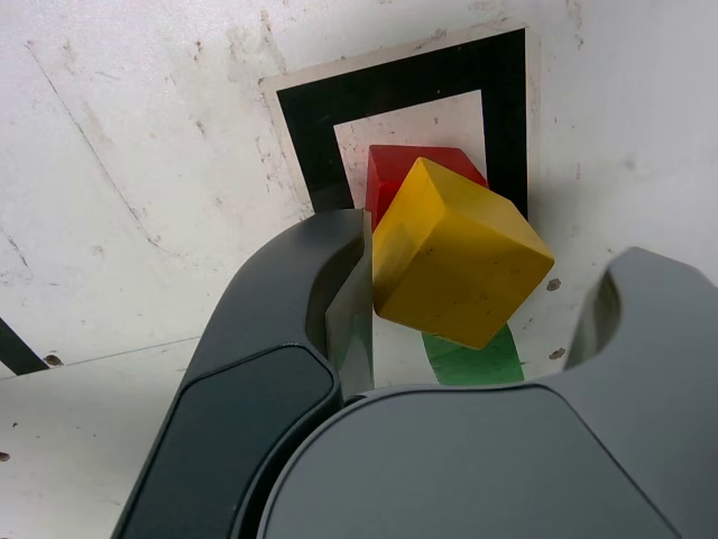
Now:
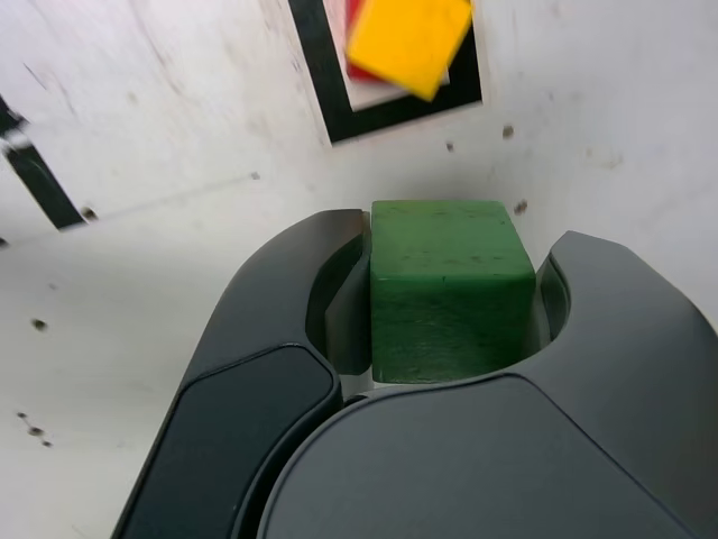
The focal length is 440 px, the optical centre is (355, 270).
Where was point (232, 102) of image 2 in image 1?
[220, 254]
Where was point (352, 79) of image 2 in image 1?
hidden
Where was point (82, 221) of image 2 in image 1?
[46, 368]
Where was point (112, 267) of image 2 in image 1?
[83, 407]
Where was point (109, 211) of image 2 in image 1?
[76, 359]
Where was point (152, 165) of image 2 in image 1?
[125, 314]
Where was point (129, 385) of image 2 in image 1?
[107, 504]
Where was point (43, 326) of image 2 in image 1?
[7, 456]
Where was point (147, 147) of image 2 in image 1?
[119, 298]
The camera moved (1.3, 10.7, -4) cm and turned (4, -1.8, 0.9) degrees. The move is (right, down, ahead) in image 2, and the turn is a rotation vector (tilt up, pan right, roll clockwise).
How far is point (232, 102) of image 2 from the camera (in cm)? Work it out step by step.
In image 1: (220, 254)
Lens distortion: small
Corrected for the turn = (220, 254) rotated by (-4, 1.8, -0.9) degrees = (235, 287)
Disparity in y = 287 - 102 = 185 px
Pixels from centre = 287 - 270 = 17 px
Depth = (focal length × move down - pixels from centre × move ahead) / disparity = (440 × 10.7 - 17 × (-4)) / 185 = (4708 - (-68)) / 185 = 4776 / 185 = 25.8 cm
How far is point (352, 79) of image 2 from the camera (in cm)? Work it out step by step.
In image 1: hidden, so can't triangulate
Depth ≈ 25.6 cm
